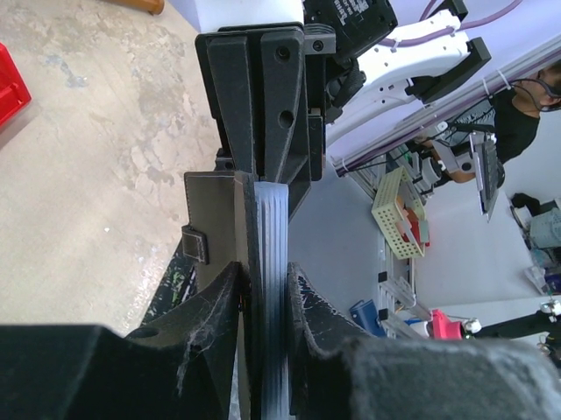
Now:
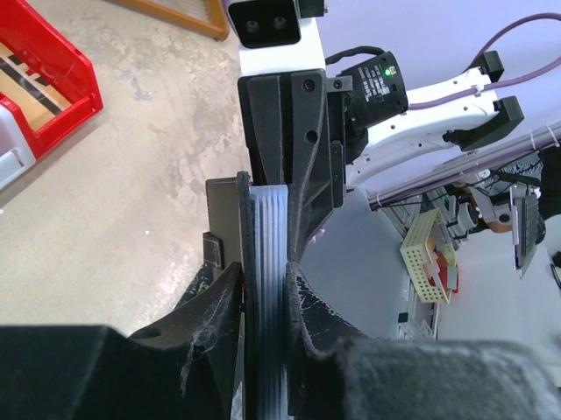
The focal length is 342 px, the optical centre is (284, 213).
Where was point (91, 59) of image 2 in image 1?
[7, 44]
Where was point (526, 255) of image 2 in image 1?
[490, 199]
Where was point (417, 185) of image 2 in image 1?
[380, 144]
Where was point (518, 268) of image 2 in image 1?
[485, 212]
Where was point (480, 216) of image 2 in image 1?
[443, 168]
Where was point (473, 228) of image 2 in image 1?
[438, 182]
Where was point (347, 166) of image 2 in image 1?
hidden
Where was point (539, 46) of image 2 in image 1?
out of view
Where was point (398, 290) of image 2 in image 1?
[374, 252]
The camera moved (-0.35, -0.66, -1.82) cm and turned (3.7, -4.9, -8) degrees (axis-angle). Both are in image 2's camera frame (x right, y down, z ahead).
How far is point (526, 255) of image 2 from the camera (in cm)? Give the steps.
Match in image 1: (490, 199)
Lens distortion: small
Corrected for the turn = (490, 199) rotated by (-3.7, 4.9, 8) degrees = (531, 254)
Shift in x = 531 - 526 = 5 px, too small to triangulate
Depth by eye ~ 71.5 cm
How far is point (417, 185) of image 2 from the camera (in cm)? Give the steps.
Match in image 1: (380, 144)
Lens distortion: small
Corrected for the turn = (380, 144) rotated by (-3.7, 4.9, 8) degrees = (419, 181)
Shift in y = 181 - 185 = -4 px, too small to triangulate
Depth by eye ~ 91.5 cm
